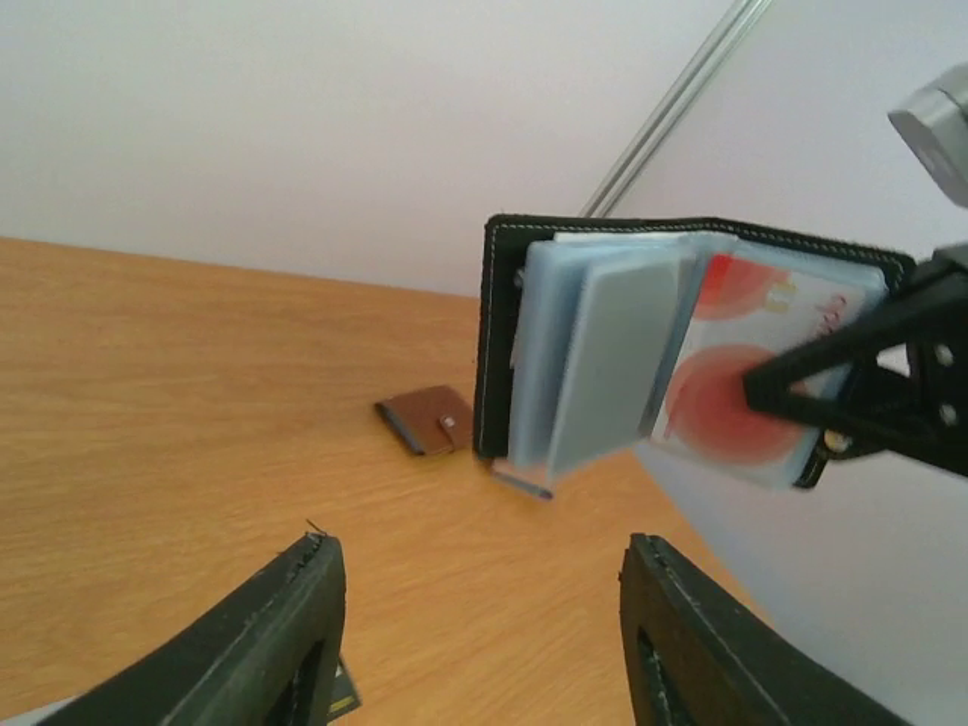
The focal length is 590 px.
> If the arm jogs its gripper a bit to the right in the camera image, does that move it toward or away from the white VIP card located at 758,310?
toward
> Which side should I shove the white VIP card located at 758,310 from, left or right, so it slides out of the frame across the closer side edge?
left
